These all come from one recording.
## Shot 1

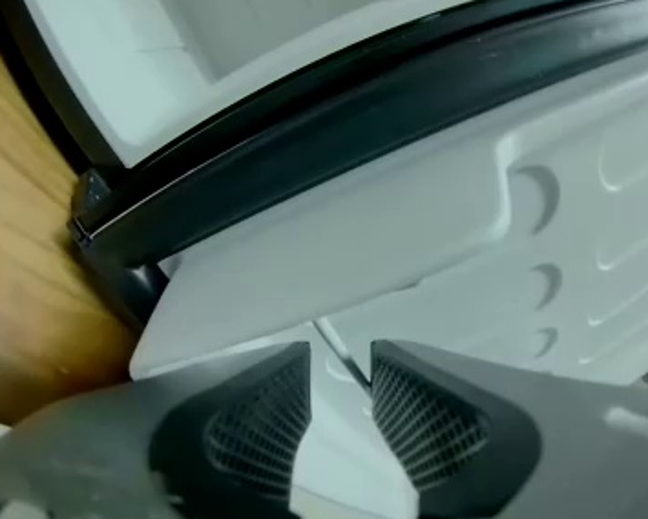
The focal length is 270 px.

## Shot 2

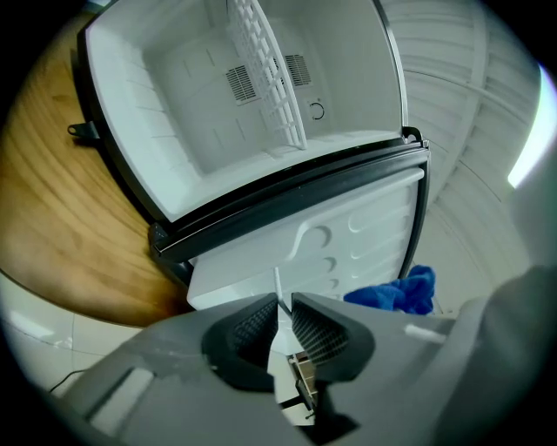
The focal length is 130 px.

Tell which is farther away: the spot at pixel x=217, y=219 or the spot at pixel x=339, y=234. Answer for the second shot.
The spot at pixel x=339, y=234.
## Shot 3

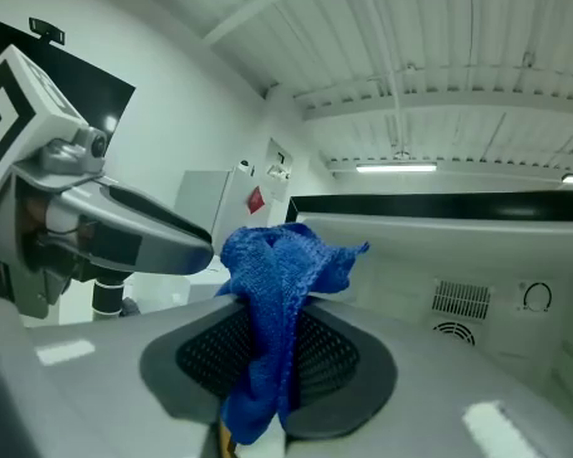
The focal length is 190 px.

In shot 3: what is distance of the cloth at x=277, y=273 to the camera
10.0 centimeters.
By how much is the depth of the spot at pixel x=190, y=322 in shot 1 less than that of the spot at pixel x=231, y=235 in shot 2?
5.9 centimeters.
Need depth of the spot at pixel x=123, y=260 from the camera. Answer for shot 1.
11.6 centimeters.
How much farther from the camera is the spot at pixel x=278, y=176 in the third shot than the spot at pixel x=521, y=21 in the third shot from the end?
206.9 centimeters.
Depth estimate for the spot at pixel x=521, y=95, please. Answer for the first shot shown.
7.4 centimeters.
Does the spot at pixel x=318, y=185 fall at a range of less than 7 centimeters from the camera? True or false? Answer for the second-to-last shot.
False.
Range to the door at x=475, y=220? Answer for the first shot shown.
5.7 centimeters.
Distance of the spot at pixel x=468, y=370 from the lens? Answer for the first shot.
7.8 centimeters.
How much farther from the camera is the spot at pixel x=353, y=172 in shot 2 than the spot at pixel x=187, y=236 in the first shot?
2.7 centimeters.
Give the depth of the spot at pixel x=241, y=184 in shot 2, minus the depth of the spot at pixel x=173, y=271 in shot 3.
4.9 centimeters.
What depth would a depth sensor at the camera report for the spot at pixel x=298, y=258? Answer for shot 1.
8.0 centimeters.
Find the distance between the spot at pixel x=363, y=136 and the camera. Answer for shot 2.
16.7 centimeters.
